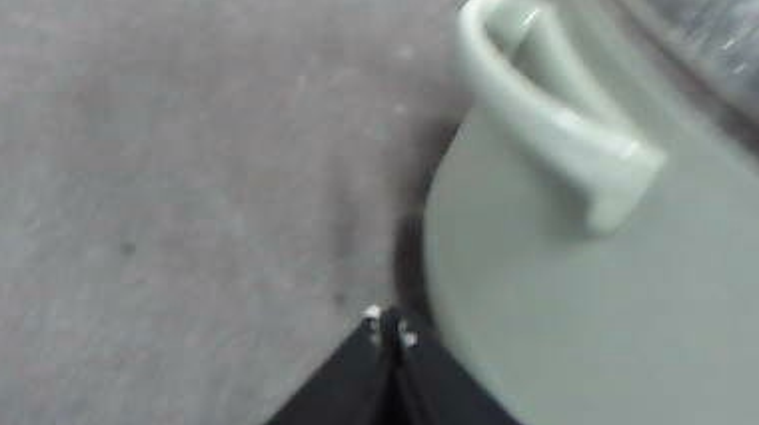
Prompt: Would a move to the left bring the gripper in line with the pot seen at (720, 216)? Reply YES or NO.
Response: NO

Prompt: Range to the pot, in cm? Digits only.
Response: 20.2

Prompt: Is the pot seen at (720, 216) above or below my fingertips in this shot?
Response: above

